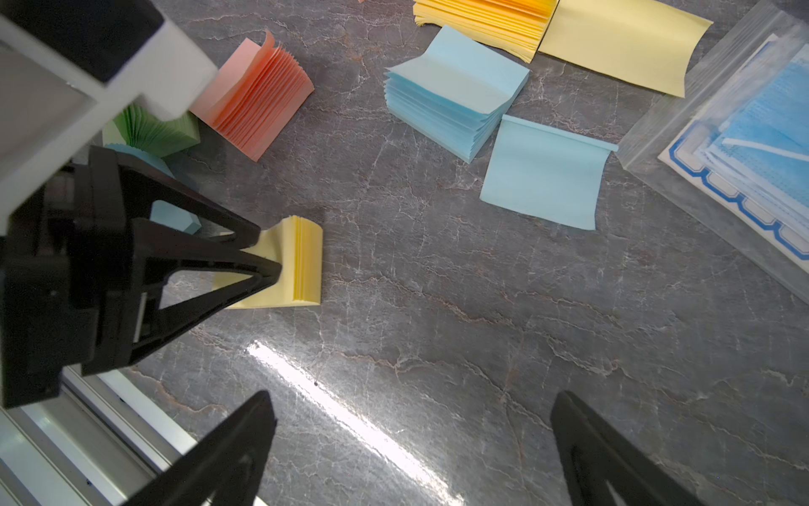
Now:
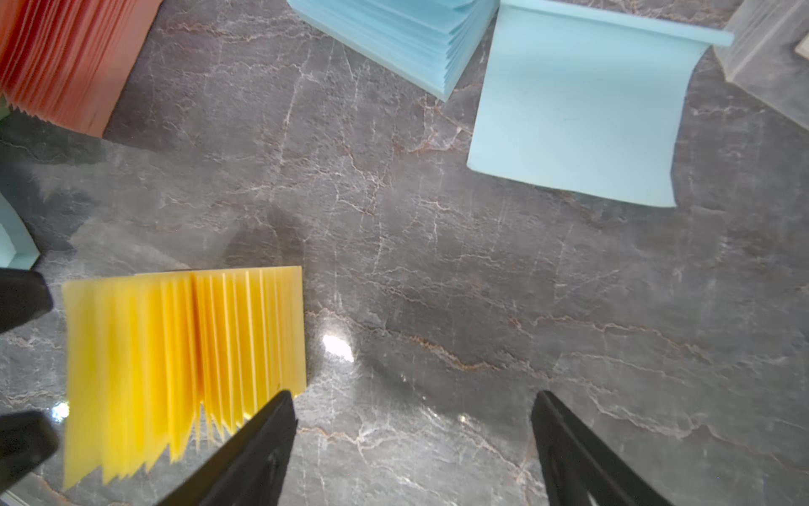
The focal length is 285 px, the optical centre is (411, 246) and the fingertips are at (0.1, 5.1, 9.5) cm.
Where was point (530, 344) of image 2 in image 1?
[512, 308]
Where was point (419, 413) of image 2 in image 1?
[438, 349]
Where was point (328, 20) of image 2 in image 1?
[405, 114]
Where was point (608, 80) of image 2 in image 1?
[559, 162]
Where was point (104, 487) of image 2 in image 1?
[206, 392]
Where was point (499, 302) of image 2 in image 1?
[494, 281]
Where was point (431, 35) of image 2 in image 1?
[466, 130]
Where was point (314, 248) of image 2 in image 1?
[381, 239]
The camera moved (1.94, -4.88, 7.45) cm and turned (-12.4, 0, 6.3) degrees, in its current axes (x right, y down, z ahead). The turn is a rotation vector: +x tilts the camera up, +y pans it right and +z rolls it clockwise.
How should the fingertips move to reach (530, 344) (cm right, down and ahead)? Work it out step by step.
Match in image 1: (512, 308)
Lens distortion: small
Without the rotation = (512, 308) rotated by (12.4, 0, -6.3) degrees = (513, 234)
Disparity in y = 234 - 344 = -110 px
Pixels from centre = 234 - 246 = -12 px
Depth = (focal length * move down - pixels from centre * move ahead) / disparity = (285 * (-4.88) - (-12) * 7.45) / (-110) = (-1390.8 - (-89.4)) / (-110) = -1301.4 / (-110) = 11.8 cm
Right of the camera: about 4.9 cm
Down from the camera: about 3.8 cm
From the fingertips = (right, down, depth) - fingertips = (4.9, 3.8, 11.8) - (0.1, 5.1, 9.5) = (4.8, -1.3, 2.3) cm
Between the fingers? no
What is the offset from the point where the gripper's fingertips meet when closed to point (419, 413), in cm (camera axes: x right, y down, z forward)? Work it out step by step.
Match in image 1: (438, 349)
Lens distortion: small
Without the rotation = (438, 349) rotated by (12.4, 0, -6.3) degrees = (444, 280)
Disparity in y = 280 - 413 = -133 px
Pixels from centre = 280 - 246 = 34 px
Depth = (focal length * move down - pixels from centre * move ahead) / disparity = (285 * (-4.88) - 34 * 7.45) / (-133) = (-1390.8 - 253.3) / (-133) = -1644.1 / (-133) = 12.4 cm
Right of the camera: about 0.3 cm
Down from the camera: about 6.9 cm
From the fingertips = (right, down, depth) - fingertips = (0.3, 6.9, 12.4) - (0.1, 5.1, 9.5) = (0.2, 1.8, 2.9) cm
Between the fingers? no
